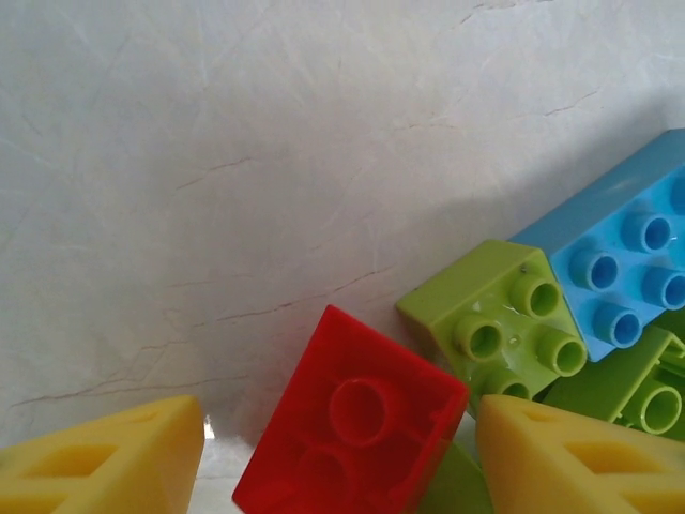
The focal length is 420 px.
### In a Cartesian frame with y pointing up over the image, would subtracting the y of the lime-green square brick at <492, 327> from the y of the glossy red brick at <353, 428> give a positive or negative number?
negative

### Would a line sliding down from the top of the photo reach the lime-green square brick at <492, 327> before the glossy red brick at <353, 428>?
yes

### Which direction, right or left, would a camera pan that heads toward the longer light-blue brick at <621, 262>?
right

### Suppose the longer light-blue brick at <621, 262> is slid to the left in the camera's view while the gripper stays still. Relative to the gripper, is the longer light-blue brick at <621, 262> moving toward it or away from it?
toward it

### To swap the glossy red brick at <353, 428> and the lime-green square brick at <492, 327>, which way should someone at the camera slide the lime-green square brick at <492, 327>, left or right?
left

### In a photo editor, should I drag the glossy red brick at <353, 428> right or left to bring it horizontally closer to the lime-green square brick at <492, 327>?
right

